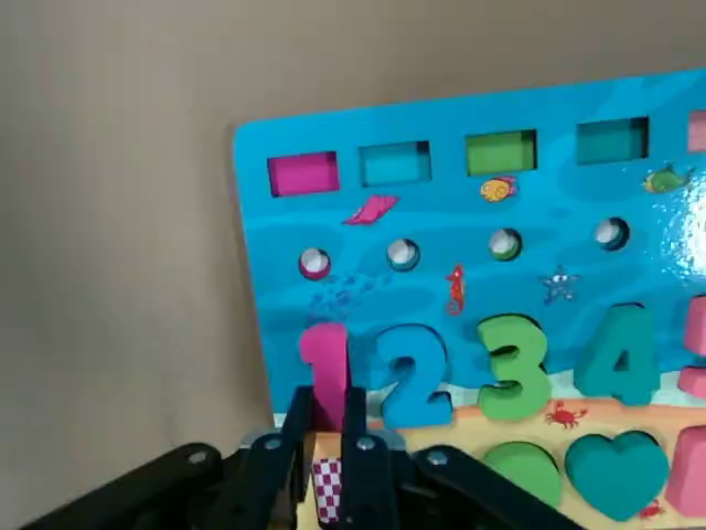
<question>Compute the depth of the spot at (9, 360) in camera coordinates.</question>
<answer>0.18 meters</answer>
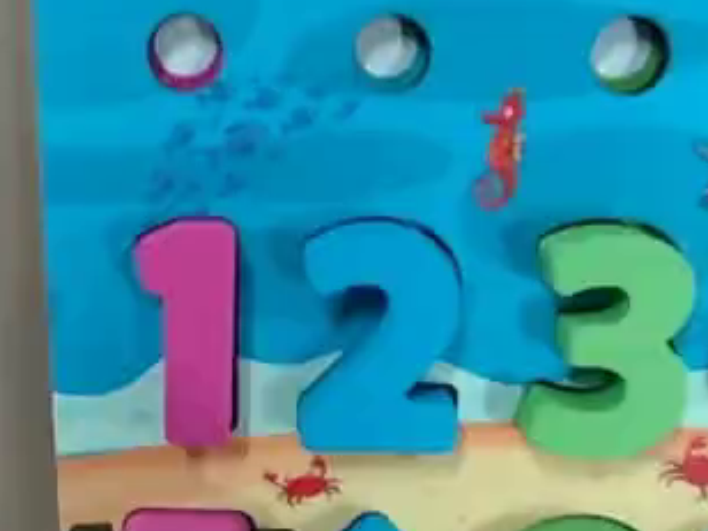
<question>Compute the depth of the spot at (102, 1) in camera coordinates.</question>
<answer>0.14 meters</answer>
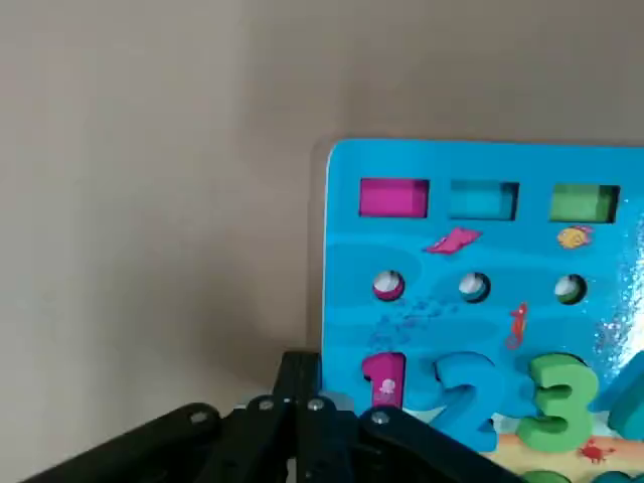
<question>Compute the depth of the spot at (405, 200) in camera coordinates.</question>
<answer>0.13 meters</answer>
